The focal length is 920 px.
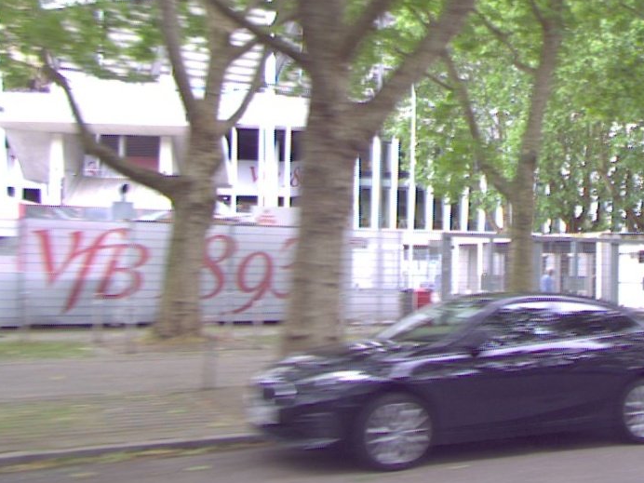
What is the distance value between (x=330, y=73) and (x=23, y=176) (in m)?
73.4

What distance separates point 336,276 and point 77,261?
13.1 meters

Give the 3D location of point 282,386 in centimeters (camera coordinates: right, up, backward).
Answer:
(-31, -117, -778)

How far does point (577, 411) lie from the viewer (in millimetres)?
8186

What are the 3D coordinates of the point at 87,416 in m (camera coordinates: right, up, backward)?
(-2.32, -1.70, -9.60)

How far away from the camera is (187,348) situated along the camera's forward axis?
15.7m

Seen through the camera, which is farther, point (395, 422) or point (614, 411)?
point (614, 411)

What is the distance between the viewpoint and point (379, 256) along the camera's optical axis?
86.2 feet

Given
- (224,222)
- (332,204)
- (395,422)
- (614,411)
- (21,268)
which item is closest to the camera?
(395,422)

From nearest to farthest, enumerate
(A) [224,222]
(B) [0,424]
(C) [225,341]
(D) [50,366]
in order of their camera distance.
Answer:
(B) [0,424], (D) [50,366], (C) [225,341], (A) [224,222]

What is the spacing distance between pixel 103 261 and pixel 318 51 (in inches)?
539

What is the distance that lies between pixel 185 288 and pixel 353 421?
10.7 m

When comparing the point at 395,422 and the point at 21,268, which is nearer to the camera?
the point at 395,422

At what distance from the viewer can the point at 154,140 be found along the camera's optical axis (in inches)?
2742

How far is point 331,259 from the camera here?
37.1 feet

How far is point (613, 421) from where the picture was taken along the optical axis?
27.3 ft

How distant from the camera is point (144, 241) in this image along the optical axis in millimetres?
23707

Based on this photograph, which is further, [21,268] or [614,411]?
[21,268]

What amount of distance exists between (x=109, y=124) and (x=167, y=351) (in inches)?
2012

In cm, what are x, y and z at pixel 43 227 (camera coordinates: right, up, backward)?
(-648, 31, -2284)

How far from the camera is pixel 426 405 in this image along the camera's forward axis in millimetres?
7602

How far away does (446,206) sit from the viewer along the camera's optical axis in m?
76.6

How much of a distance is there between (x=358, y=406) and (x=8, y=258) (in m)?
16.9
